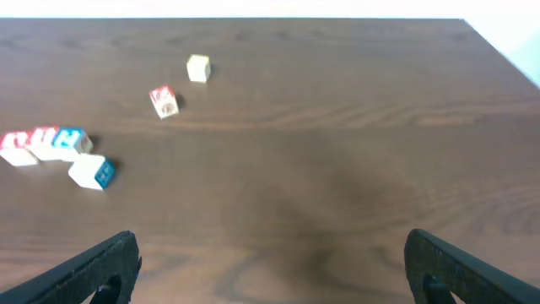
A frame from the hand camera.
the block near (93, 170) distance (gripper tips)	300 millimeters
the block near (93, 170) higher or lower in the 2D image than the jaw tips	higher
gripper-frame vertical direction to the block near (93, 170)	down
